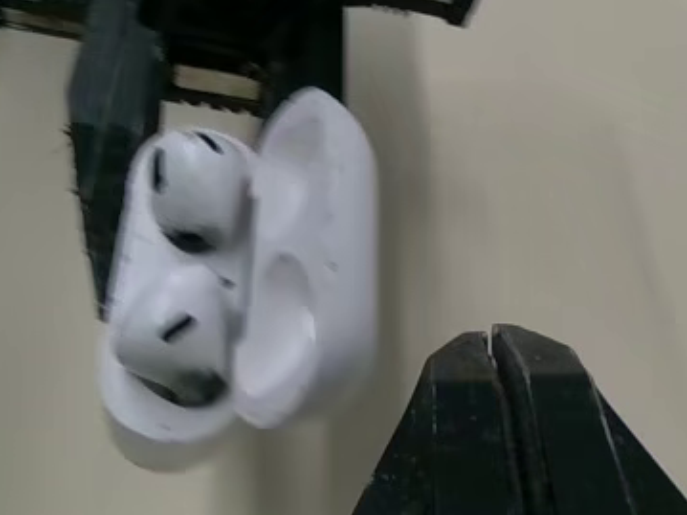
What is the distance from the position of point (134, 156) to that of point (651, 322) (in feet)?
0.57

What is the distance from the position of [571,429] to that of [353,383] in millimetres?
33

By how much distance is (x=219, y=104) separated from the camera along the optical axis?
0.18 m

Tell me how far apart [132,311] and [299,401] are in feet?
0.08

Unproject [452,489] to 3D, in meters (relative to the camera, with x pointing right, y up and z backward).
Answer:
(0.009, -0.020, -0.063)

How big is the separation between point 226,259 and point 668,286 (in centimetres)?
18.6

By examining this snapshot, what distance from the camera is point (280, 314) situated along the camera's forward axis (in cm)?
9.8

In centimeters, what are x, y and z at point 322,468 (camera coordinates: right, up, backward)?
(-0.6, -5.8, -20.7)

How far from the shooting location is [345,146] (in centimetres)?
10.4

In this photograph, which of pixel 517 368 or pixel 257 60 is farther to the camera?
pixel 257 60

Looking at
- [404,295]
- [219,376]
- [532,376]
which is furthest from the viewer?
[404,295]

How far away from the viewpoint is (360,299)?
9.4 cm

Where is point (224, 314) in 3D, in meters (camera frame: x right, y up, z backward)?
(-0.016, -0.008, -0.102)

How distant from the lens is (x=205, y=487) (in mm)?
203

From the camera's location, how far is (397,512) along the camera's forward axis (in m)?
0.06

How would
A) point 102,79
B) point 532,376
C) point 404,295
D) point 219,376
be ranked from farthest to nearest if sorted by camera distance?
1. point 404,295
2. point 102,79
3. point 219,376
4. point 532,376

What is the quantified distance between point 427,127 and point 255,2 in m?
0.12

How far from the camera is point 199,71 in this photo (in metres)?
0.17

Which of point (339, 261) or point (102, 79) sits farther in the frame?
point (102, 79)

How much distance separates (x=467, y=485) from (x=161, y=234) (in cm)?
6.1

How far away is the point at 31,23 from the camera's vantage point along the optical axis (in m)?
0.17

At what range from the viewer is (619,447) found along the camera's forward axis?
0.07 metres
